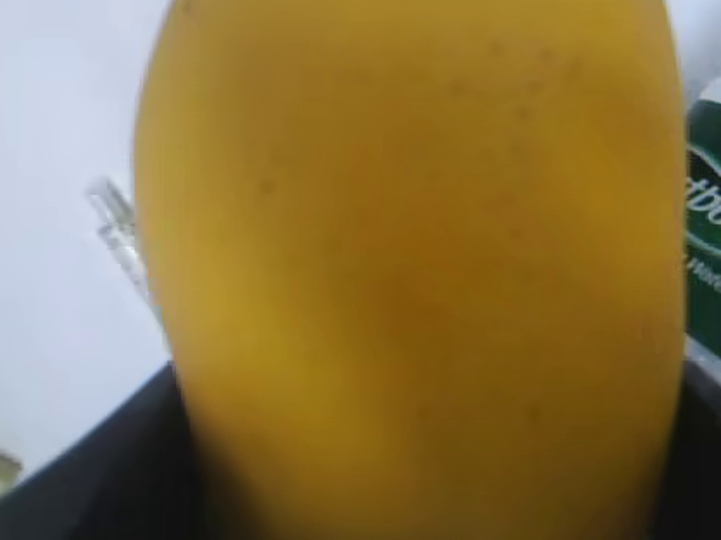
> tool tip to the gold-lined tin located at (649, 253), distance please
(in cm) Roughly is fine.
Can't see any gold-lined tin.
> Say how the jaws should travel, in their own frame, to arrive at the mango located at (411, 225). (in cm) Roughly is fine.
Left by 0 cm, then up by 4 cm, then back by 3 cm.
